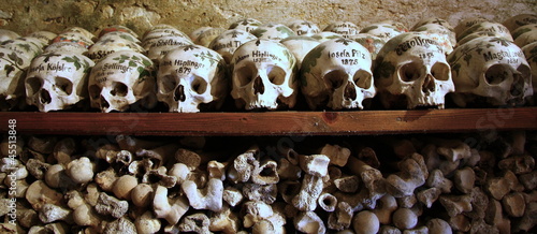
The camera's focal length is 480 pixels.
I'm about to grab the white skull at <490, 73>. How wide is it?
1: 462 millimetres
2: 128 millimetres
3: 67 millimetres
4: 243 millimetres
2: 128 millimetres
